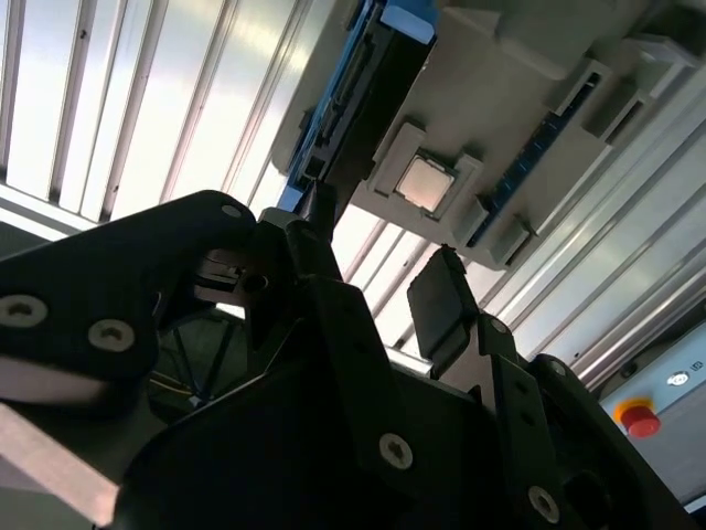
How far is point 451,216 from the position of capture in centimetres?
33.3

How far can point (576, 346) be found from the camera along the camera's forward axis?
416 mm

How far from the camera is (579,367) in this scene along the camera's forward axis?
1.409 feet

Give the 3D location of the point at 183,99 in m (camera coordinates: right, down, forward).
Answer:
(-0.117, -0.114, 0.304)

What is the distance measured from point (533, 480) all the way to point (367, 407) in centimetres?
3.0

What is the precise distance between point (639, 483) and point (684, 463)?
1.618 ft

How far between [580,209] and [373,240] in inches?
6.45

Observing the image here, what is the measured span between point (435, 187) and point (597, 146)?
0.117 m

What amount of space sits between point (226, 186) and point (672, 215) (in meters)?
0.349

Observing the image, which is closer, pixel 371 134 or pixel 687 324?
pixel 371 134

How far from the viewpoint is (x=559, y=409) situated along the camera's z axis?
107 mm

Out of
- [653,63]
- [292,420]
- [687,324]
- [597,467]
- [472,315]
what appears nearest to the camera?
[292,420]

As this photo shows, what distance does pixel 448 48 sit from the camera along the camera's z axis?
0.900 ft

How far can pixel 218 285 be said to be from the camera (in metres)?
0.101

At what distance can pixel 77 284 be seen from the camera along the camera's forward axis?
68mm

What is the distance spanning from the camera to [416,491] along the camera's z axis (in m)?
0.060

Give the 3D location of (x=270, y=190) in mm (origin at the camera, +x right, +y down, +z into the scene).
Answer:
(-62, -56, 338)

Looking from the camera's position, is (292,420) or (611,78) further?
(611,78)

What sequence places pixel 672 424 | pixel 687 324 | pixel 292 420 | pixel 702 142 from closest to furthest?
pixel 292 420
pixel 702 142
pixel 687 324
pixel 672 424

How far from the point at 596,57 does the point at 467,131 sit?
3.53 inches

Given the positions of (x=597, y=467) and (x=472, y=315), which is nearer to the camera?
(x=597, y=467)

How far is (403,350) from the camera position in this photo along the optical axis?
1.390 feet

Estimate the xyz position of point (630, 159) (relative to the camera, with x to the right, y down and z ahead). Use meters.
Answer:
(0.205, -0.076, 0.317)
